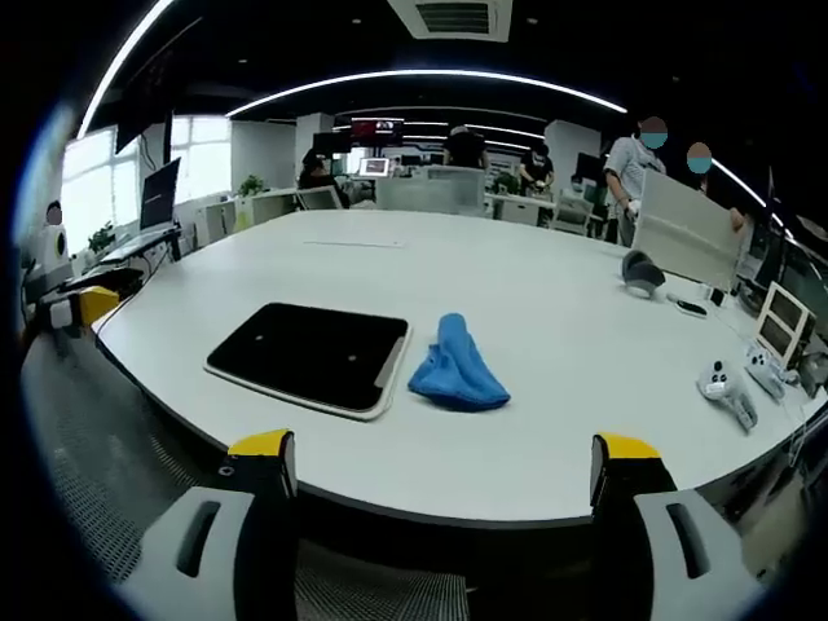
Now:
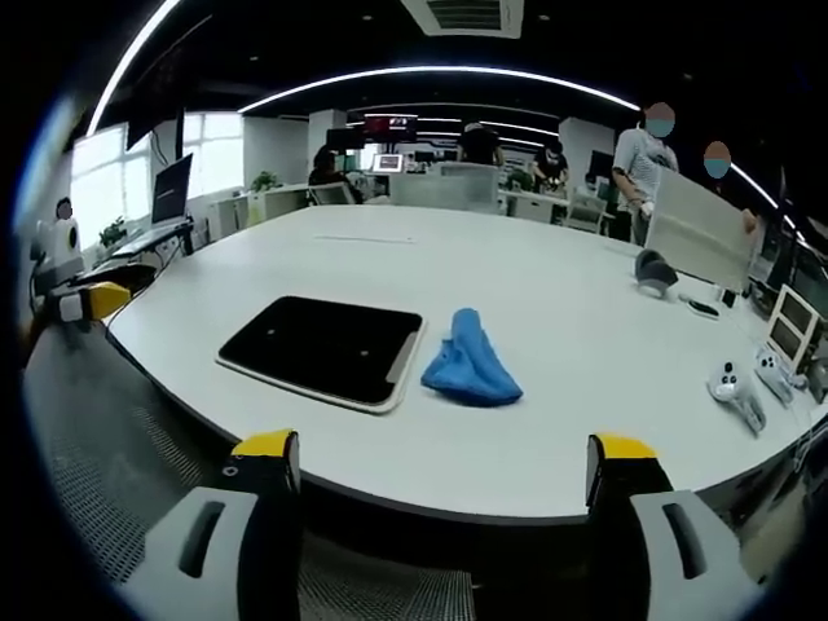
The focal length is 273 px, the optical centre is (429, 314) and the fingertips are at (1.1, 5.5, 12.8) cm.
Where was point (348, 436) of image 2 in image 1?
[337, 443]
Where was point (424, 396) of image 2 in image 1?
[412, 402]
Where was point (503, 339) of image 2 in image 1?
[490, 342]
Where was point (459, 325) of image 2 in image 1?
[445, 330]
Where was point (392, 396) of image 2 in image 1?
[380, 402]
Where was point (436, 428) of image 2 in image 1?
[424, 434]
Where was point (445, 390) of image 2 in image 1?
[433, 395]
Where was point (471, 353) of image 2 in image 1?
[458, 358]
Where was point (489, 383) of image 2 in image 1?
[476, 388]
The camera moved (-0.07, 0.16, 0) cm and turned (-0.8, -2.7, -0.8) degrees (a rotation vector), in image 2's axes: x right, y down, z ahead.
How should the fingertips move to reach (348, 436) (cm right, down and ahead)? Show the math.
Same point in image 1: (337, 443)
Lens distortion: too large to triangulate
Depth by eye ~ 19.6 cm
Right of the camera ~ -6.5 cm
Down from the camera ~ 9.8 cm
Offset = (right, down, depth) - fingertips = (-6.5, 9.8, 19.6) - (1.1, 5.5, 12.8) = (-7.6, 4.3, 6.8) cm
Is that point where the fingertips would close? no
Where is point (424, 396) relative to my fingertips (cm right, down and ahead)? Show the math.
Same point in image 1: (412, 402)
Lens distortion: small
Corrected for the turn = (412, 402) rotated by (0.8, 2.7, 0.8) degrees = (424, 397)
Parallax in y = 397 - 396 = 1 px, too small to triangulate
Depth by eye ~ 23.9 cm
Right of the camera ~ -0.4 cm
Down from the camera ~ 7.4 cm
Offset = (right, down, depth) - fingertips = (-0.4, 7.4, 23.9) - (1.1, 5.5, 12.8) = (-1.5, 1.9, 11.1) cm
Is that point where the fingertips would close? no
